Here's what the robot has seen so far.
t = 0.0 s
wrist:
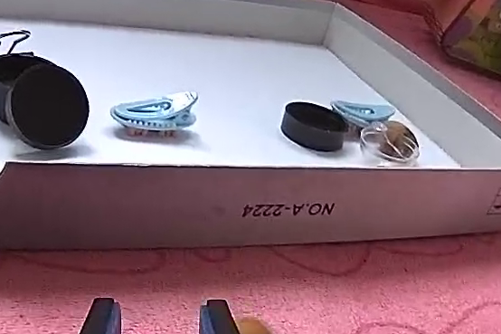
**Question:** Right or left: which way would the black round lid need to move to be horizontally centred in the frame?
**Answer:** right

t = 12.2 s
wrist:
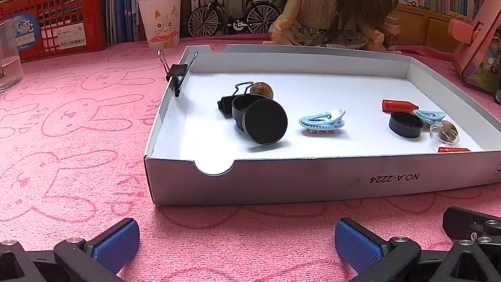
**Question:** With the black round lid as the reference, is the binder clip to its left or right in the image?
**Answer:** left

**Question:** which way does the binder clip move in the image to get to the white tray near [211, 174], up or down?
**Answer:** down

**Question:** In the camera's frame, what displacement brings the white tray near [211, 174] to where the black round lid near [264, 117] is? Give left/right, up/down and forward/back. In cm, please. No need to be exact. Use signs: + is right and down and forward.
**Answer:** (3, -4, 6)

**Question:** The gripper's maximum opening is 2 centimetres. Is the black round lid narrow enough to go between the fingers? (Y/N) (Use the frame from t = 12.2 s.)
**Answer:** N.

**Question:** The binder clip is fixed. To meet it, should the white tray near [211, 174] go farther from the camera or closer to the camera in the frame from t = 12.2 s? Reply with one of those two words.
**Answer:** farther

